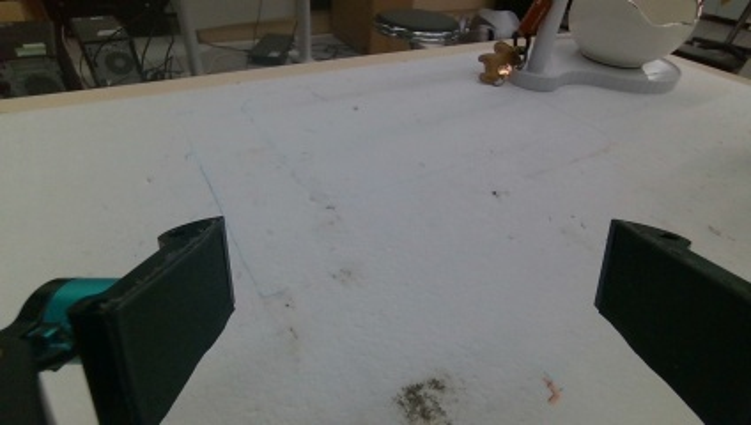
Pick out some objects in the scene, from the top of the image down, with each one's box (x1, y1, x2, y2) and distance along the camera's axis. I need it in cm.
1. white bowl: [569, 0, 701, 67]; 43.2 cm
2. grey plastic stand: [510, 0, 680, 94]; 46.6 cm
3. black round stool: [374, 9, 461, 48]; 125.6 cm
4. black computer tower: [71, 16, 143, 87]; 133.5 cm
5. black computer tower: [0, 21, 78, 99]; 111.9 cm
6. small brown toy: [478, 41, 521, 85]; 42.4 cm

